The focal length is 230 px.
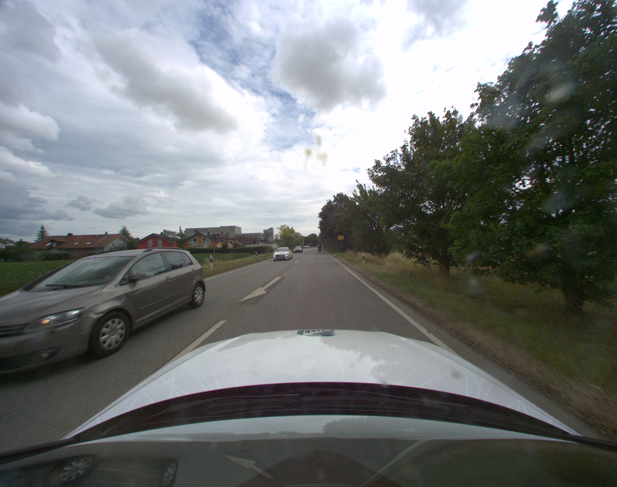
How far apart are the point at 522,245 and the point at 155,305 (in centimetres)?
683

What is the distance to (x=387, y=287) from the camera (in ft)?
25.2

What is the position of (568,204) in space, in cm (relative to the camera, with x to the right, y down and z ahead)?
(435, -64, 393)

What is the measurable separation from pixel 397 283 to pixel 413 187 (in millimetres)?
3678

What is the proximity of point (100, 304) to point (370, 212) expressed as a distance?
16.5 m

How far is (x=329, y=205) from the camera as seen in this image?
44127 millimetres

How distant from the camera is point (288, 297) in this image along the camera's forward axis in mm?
6684

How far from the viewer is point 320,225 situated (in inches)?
1741

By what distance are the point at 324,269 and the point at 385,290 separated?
23.3ft

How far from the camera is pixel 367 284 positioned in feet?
28.1

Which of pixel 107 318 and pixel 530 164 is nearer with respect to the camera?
pixel 107 318

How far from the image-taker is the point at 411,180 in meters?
8.21

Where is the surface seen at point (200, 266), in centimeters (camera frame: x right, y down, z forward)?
(-316, 69, 652)

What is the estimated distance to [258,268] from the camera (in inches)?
655

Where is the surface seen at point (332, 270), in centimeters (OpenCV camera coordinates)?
(116, 163, 1347)

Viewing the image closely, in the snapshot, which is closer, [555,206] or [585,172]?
[585,172]

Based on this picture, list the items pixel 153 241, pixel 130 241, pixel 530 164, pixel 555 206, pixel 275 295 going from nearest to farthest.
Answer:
pixel 555 206 → pixel 530 164 → pixel 275 295 → pixel 153 241 → pixel 130 241

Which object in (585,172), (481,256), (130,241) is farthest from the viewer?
(130,241)

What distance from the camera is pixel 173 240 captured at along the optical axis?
5618 centimetres

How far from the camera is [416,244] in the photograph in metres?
9.54

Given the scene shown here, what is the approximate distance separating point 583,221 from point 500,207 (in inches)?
44.9

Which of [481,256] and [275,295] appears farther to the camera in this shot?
[275,295]

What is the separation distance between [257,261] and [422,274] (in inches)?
698
